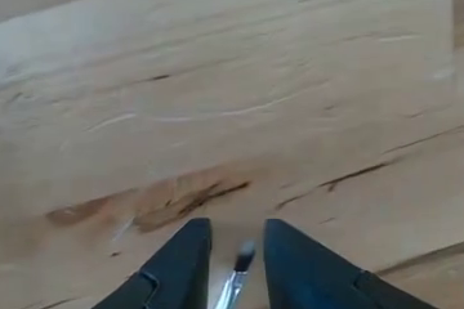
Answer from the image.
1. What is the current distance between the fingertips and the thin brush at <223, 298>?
0.018 meters
